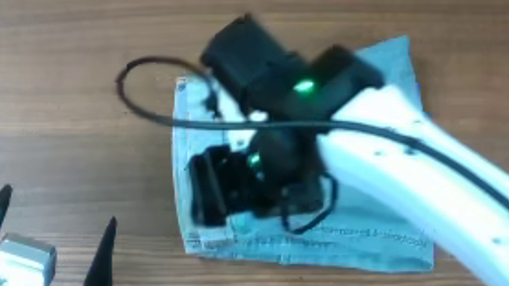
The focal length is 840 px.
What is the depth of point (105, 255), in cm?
71.5
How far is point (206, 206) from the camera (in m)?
0.728
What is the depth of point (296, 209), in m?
0.742
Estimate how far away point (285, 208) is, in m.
0.732
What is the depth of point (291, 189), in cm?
70.0
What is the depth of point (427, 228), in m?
0.528
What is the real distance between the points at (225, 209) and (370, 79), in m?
0.199
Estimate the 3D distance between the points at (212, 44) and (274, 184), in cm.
12.6
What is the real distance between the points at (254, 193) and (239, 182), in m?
0.017
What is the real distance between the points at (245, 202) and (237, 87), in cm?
11.1
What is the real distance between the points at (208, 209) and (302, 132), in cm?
18.2
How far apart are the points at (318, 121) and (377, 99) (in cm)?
4.1
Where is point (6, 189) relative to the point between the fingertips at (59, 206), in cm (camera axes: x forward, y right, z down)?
-1.0, -4.5, -1.5
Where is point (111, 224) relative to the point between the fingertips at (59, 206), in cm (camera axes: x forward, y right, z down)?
-1.0, 4.7, 1.6
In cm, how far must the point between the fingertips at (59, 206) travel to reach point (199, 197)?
12.8
